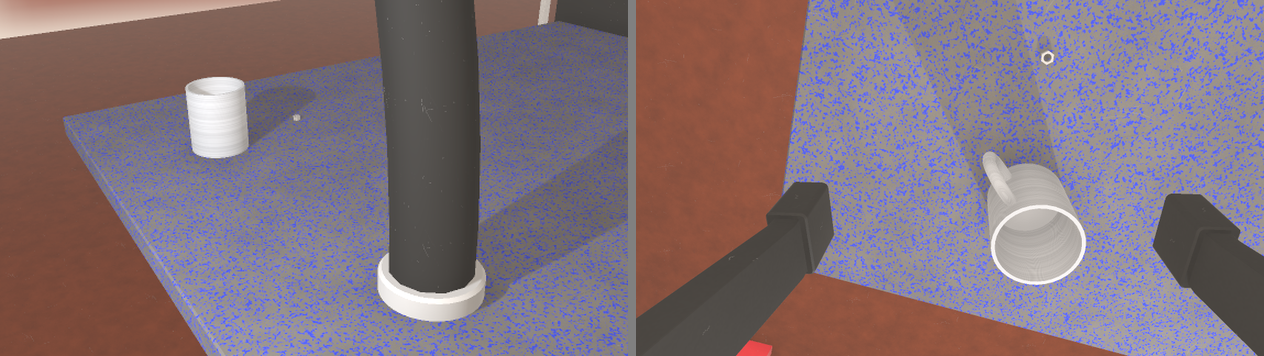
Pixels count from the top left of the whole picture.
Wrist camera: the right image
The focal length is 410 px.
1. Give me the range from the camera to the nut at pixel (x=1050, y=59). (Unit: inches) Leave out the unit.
13.1
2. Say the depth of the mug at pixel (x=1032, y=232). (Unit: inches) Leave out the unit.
15.5
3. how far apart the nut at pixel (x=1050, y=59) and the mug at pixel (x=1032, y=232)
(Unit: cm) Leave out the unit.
16.1
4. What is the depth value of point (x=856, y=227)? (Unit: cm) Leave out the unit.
41.1
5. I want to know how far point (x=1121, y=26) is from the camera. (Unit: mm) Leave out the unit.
324
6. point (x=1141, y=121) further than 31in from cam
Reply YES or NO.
NO
